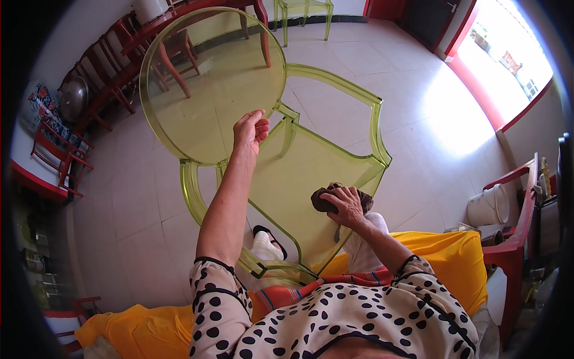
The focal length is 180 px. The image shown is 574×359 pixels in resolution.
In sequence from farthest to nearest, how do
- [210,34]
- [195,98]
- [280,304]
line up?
1. [210,34]
2. [195,98]
3. [280,304]

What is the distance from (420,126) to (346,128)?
74.9 cm

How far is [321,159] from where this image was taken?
1.097 meters

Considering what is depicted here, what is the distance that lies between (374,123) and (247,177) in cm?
41.9

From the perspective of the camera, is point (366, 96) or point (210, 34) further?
point (210, 34)

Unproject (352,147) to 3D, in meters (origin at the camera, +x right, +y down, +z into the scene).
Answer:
(0.389, -0.221, 1.135)

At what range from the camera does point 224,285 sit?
22.1 cm

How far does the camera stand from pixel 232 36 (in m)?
1.536

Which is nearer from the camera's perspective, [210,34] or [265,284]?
[265,284]

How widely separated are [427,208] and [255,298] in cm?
121.2

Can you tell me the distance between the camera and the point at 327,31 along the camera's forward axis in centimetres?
147.2

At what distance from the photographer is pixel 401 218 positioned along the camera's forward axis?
98.1 centimetres

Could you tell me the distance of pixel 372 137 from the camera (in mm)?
550

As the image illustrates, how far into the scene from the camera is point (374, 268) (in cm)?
44.5

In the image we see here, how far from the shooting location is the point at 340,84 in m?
0.467

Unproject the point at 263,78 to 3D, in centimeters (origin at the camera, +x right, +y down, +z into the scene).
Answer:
(-21.8, -76.9, 120.9)

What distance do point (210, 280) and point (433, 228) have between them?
1.339 m

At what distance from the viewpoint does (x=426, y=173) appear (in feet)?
3.575

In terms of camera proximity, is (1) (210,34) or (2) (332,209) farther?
(1) (210,34)

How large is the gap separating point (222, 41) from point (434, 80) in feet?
9.036

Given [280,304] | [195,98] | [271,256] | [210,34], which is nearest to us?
[280,304]

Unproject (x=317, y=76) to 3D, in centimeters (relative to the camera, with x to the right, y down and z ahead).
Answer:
(7.4, -30.9, 47.5)

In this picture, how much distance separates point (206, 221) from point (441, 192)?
1.513 m
